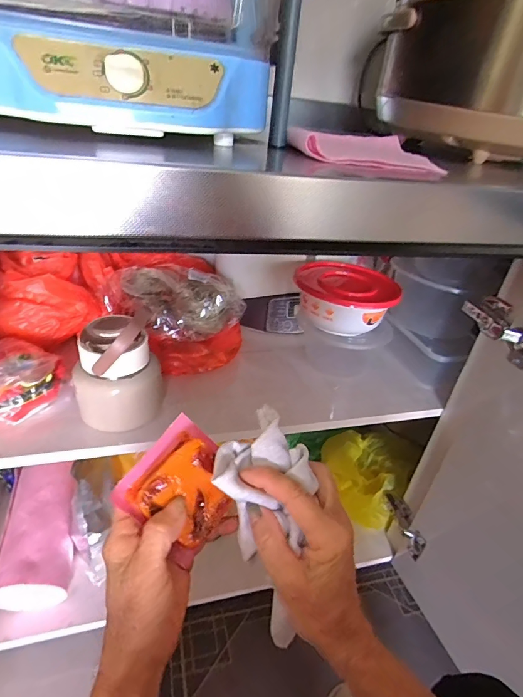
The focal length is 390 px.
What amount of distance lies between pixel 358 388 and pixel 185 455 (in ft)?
1.434

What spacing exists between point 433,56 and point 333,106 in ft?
0.796

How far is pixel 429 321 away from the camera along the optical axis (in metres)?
0.720

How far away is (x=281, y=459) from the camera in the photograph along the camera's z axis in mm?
297

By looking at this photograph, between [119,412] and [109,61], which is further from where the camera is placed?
[119,412]

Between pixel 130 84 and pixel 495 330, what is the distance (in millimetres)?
505

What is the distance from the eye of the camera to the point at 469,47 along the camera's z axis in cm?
52.6

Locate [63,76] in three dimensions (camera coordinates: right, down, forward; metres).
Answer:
(-0.156, -0.214, 0.309)

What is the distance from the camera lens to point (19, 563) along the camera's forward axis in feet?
2.058

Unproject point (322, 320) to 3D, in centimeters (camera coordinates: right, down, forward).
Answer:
(9.3, -4.3, 60.5)

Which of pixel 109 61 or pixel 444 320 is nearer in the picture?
pixel 109 61

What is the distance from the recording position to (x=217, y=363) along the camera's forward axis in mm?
665

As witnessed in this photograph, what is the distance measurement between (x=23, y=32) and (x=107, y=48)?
0.060m

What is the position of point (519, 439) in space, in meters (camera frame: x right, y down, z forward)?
(0.761, 0.269, 1.158)

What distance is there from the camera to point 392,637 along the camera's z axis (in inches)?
31.51

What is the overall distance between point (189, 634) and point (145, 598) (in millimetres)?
592

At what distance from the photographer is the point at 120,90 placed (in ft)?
1.037

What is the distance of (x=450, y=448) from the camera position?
63.6 cm

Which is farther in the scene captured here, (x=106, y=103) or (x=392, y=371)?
(x=392, y=371)

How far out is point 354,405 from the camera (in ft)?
2.211

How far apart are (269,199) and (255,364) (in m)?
0.280

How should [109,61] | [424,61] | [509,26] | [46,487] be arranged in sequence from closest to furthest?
[109,61]
[509,26]
[424,61]
[46,487]

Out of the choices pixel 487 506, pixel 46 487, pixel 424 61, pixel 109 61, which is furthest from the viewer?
pixel 487 506
